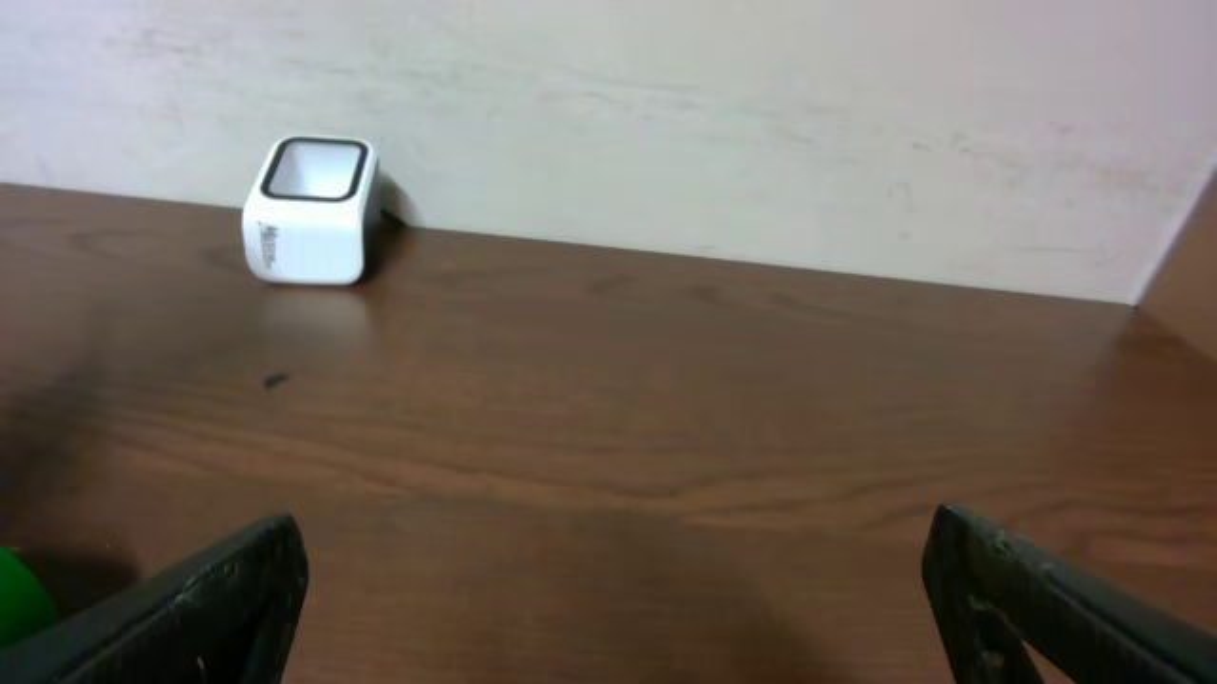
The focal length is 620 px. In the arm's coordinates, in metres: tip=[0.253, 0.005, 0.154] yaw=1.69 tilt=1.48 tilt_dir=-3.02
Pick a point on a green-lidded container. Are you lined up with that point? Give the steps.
Green-lidded container: pixel (35, 608)
Where the gripper would land if lowered straight down: below the image
Error right in the image ≈ -0.188 m
Error up in the image ≈ 0.071 m
Image right, in the arm's axes = (cos(yaw), sin(yaw)) = (cos(1.69), sin(1.69)) = (-0.119, 0.993)
Image up, in the arm's axes = (-sin(yaw), cos(yaw)) = (-0.993, -0.119)
Move = error right · image right + error up · image up = -0.188 · (-0.119, 0.993) + 0.071 · (-0.993, -0.119) = (-0.048, -0.195) m
Target = tip + move = (0.253, 0.005) + (-0.048, -0.195) = (0.205, -0.190) m
Length of the move = √((-0.048)² + (-0.195)²) = 0.201 m
Lined up (within 0.02 m)? 0.201 ≥ 0.02, so no
